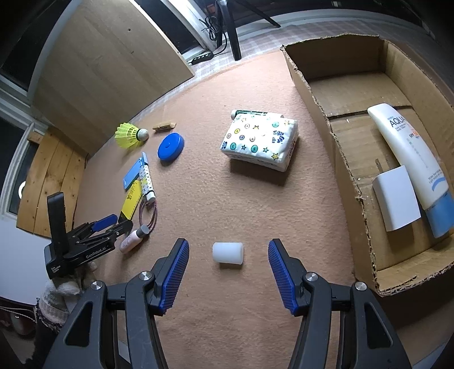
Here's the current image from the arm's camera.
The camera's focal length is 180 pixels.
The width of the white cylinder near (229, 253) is 0.8 inches.
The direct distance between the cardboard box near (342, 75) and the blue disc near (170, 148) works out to 11.2 inches.
